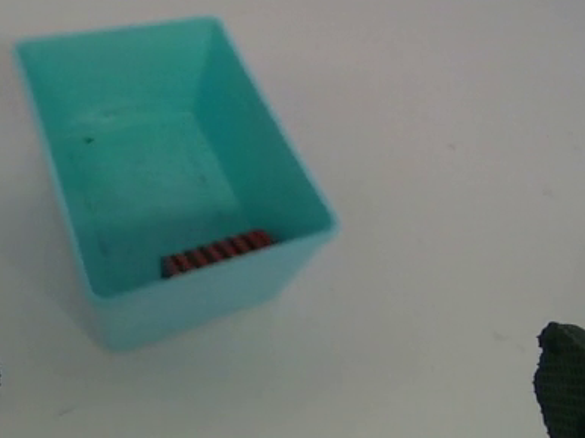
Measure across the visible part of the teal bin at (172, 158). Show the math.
Actual size ≈ 15.0 cm
Edge pixels: (140, 26), (227, 313)
Size in the image = sqrt((227 - 140)^2 + (313 - 26)^2) = 300 px
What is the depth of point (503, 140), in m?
0.409
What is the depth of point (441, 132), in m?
0.401
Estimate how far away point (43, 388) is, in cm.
25.4
